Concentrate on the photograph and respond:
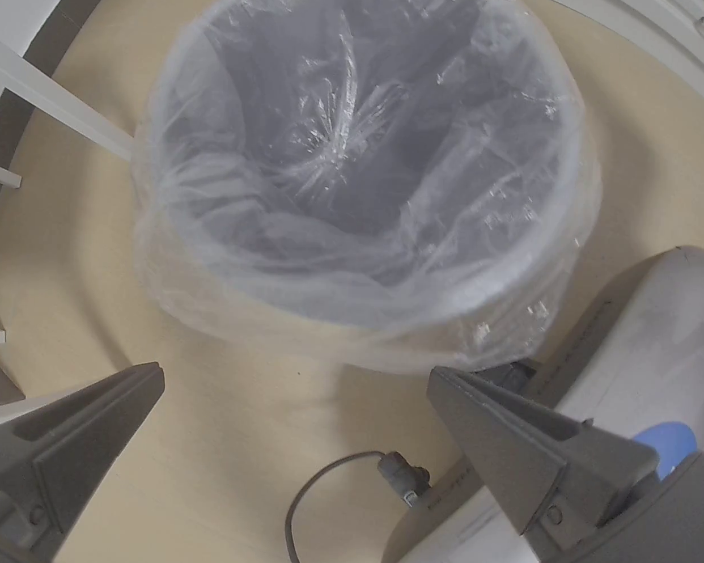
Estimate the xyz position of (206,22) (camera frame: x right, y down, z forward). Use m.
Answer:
(-0.082, -0.155, 0.118)

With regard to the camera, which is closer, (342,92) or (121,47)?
(342,92)

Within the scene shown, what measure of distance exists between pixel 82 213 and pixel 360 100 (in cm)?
47.6

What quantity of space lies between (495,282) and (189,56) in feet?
0.65

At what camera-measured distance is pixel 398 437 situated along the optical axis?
1.175 ft

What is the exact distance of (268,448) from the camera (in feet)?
1.16

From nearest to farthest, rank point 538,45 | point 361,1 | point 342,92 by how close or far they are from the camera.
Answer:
point 538,45 < point 361,1 < point 342,92

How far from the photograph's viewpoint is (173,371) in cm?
35.1

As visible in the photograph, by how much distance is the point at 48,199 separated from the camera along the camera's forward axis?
344 mm

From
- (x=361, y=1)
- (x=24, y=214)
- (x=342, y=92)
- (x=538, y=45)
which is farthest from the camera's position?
(x=24, y=214)

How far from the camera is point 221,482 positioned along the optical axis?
35.1 centimetres

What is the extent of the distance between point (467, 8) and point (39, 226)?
690 mm

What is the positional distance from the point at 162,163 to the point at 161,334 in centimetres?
31.6

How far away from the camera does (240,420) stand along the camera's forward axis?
1.158ft

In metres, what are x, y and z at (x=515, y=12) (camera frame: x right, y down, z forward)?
(0.105, -0.147, 0.118)

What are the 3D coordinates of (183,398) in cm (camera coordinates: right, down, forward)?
(-22.0, 16.9, 35.1)

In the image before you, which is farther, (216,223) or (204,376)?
(204,376)

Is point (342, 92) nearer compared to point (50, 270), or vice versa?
point (342, 92)

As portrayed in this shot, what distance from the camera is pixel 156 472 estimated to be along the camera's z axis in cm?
34.8

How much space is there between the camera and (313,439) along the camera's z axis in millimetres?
355

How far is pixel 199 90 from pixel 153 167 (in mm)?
58

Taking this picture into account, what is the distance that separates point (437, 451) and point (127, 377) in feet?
1.27

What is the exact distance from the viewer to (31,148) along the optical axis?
340 millimetres
